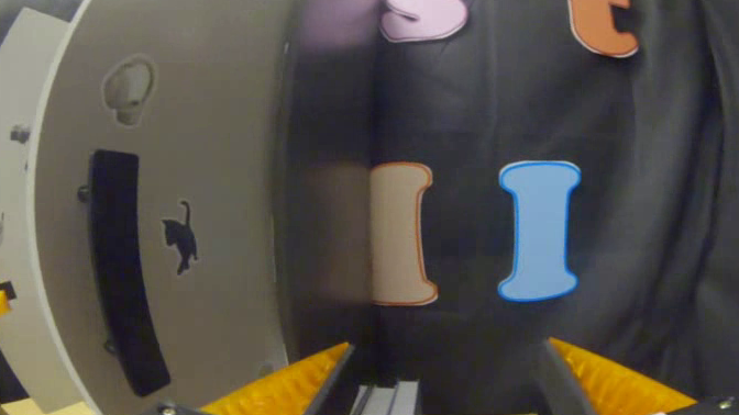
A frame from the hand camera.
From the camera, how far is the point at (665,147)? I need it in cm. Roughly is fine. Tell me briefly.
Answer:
In this image, the depth of the point at (665,147) is roughly 51 centimeters.
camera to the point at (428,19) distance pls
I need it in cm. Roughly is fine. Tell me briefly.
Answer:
From the viewpoint of this photo, the point at (428,19) is 64 centimeters away.
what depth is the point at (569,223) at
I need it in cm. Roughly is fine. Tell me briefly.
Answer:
In camera coordinates, the point at (569,223) has a depth of 60 centimeters.
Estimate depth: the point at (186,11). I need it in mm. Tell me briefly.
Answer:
The camera is separated from the point at (186,11) by 209 millimeters.
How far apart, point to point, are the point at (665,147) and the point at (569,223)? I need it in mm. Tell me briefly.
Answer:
The distance from the point at (665,147) to the point at (569,223) is 281 millimeters.
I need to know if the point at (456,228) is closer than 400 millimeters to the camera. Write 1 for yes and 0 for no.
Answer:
0
